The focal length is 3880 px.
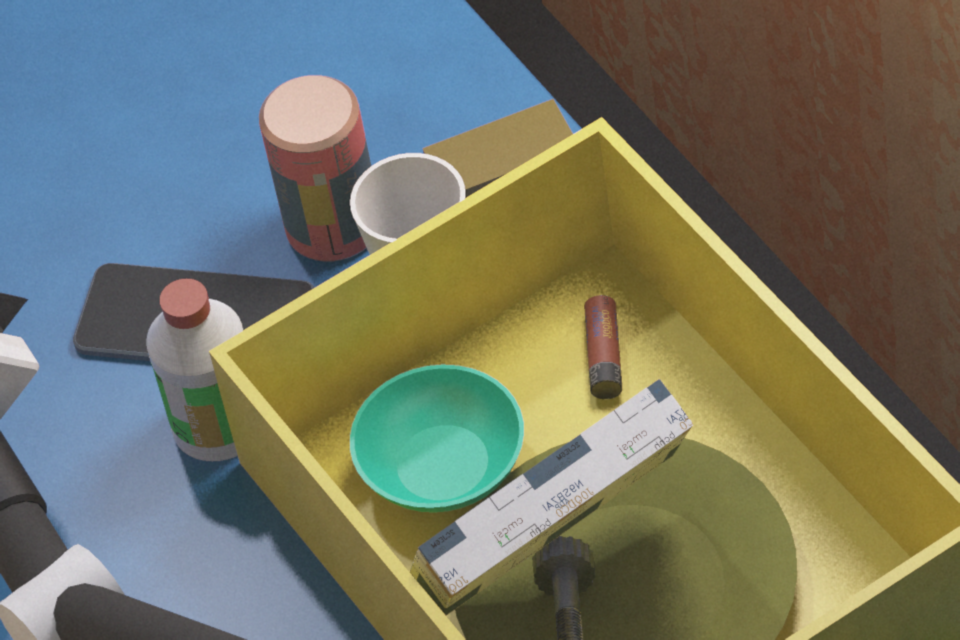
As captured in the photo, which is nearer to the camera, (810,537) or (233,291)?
(810,537)

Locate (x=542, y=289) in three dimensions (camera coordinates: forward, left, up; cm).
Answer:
(256.4, -4.1, 2.0)

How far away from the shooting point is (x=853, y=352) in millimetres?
3264

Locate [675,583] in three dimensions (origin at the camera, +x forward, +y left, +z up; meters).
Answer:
(2.405, -0.121, -0.163)

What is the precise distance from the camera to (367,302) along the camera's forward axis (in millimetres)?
2463

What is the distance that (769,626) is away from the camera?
7.746 feet

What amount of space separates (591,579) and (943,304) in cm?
74.5

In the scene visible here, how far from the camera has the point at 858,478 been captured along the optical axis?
240.9 centimetres

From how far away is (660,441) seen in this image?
231.3 cm

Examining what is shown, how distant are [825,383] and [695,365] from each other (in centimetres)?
15.7

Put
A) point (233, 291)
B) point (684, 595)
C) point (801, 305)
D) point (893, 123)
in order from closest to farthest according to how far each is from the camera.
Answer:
point (684, 595)
point (233, 291)
point (893, 123)
point (801, 305)

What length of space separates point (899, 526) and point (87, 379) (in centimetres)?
55.4

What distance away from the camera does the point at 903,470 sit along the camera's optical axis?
233.4cm

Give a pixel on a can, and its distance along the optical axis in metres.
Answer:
(316, 163), 2.517 metres

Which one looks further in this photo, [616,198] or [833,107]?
[833,107]

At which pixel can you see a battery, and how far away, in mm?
(603, 347), 2502 mm

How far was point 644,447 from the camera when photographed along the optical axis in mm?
2311

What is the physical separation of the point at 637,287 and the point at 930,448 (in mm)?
705

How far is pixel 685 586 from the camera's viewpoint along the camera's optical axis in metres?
2.403
